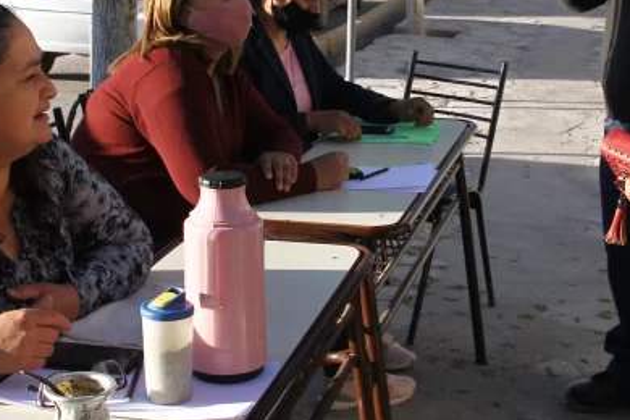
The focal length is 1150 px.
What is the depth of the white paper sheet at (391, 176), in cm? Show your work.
Edges: (345, 183), (435, 176)
Actual span ~ 26.4 cm
Span in the image = sqrt((435 - 345)**2 + (183 - 176)**2) = 90 px
Distance = focal length * actual span / span in the image = 1150 * 26.4 / 90 = 337.3 cm
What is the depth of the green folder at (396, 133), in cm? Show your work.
Edges: (361, 136), (439, 134)
Actual span ~ 27.6 cm
Span in the image = sqrt((439 - 361)**2 + (136 - 134)**2) = 78 px
Distance = focal length * actual span / span in the image = 1150 * 27.6 / 78 = 406.9 cm
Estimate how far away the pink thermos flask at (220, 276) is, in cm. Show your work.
Edges: (221, 170), (227, 382)
Actual span ~ 34.4 cm
Span in the image = sqrt((227 - 221)**2 + (382 - 170)**2) = 212 px
Distance = focal length * actual span / span in the image = 1150 * 34.4 / 212 = 186.6 cm
